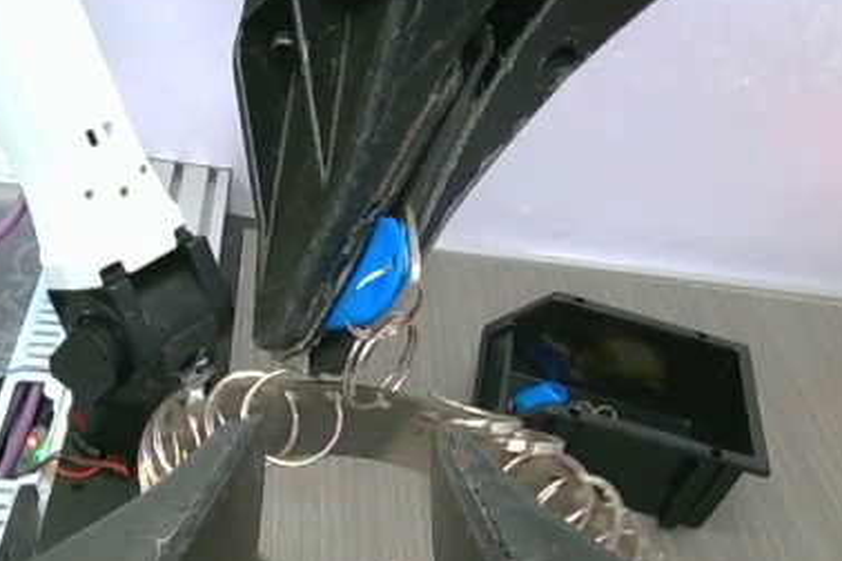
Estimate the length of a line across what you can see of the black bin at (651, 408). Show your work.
Physical size: about 18.7 cm
Opposite edges: (479, 372), (767, 453)
Size in the image = sqrt((767 - 479)^2 + (453 - 372)^2) = 299 px
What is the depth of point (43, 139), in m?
0.410
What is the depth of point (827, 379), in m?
0.718
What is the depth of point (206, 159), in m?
0.769
